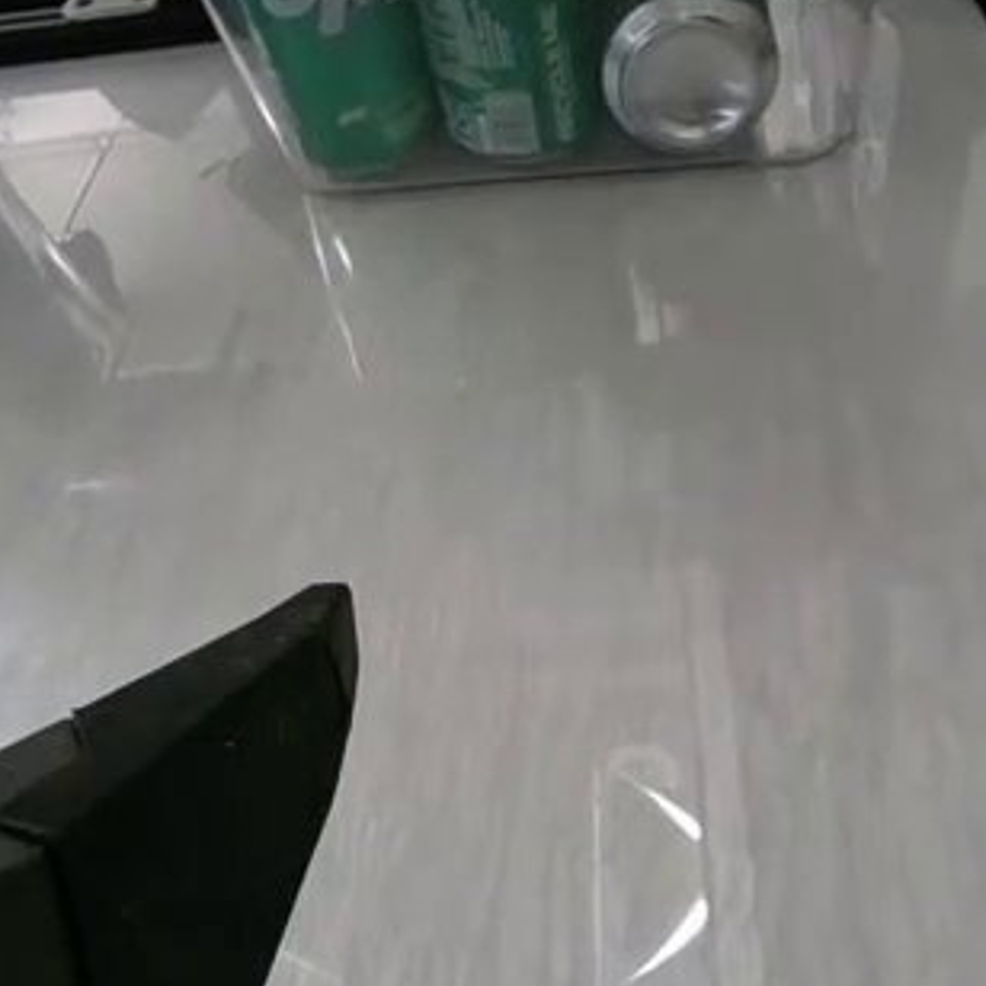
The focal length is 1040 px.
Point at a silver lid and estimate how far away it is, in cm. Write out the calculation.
Pixel: (689, 68)
Endpoints: (603, 72), (776, 72)
Size in pixels = 776 - 603 = 173 px
Real size ~ 6.2 cm
Distance from the camera = focal length * real size / size in pixels = 1040 * 6.2 / 173 = 37.3 cm
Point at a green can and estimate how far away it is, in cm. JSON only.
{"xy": [334, 30], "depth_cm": 36.1}
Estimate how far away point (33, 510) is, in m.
0.326
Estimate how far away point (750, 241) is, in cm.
37.6
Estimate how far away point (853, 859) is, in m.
0.231
